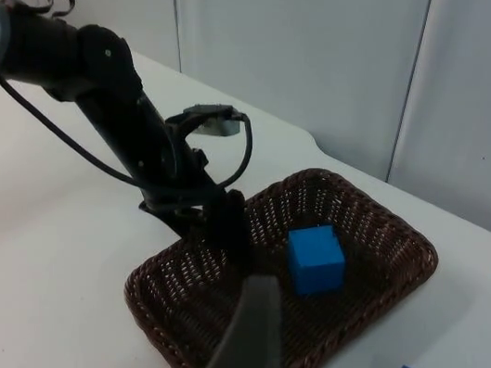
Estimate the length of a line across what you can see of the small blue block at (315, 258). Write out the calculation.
Real size ≈ 6.8 cm
Edges: (311, 228), (321, 291)
Apparent size = sqrt((321 - 311)^2 + (291 - 228)^2) = 64 px
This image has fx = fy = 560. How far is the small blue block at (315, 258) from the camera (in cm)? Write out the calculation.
Depth = focal length * real size / apparent size = 560 * 6.8 / 64 = 59.5 cm
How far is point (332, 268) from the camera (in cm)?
58.8
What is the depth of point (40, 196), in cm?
75.1
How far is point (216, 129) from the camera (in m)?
0.593
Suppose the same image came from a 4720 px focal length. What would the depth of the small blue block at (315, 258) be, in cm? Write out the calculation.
Depth = focal length * real size / apparent size = 4720 * 6.8 / 64 = 501.5 cm
